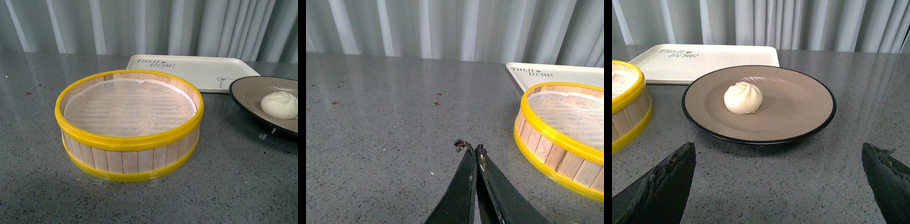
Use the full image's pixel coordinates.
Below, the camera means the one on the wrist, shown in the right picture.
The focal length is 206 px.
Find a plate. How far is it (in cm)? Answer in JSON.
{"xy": [809, 106], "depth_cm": 31.4}
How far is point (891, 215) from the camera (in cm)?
8.1
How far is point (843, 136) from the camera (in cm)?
30.4
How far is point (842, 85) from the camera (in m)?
0.461
